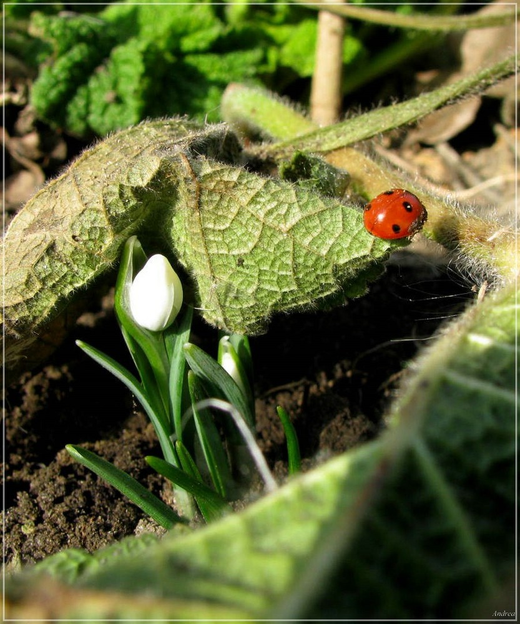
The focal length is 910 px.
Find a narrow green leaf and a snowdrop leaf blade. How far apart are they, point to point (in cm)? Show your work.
Narrow green leaf: at (178, 367), depth ≈ 10.9 cm
Snowdrop leaf blade: at (125, 485), depth ≈ 10.4 cm
Difference across the image ≈ 1.4 cm
Depth difference = 10.9 − 10.4 = 0.5 cm
Total distance = √(difference across the image² + depth difference²) = √(1.4² + 0.5²) = 1.5 cm
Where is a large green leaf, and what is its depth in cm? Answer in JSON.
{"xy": [356, 514], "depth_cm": 7.3}
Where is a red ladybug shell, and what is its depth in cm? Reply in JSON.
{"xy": [394, 214], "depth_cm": 10.3}
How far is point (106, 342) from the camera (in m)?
0.13
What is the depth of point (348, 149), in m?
0.12
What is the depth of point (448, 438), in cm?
8.0
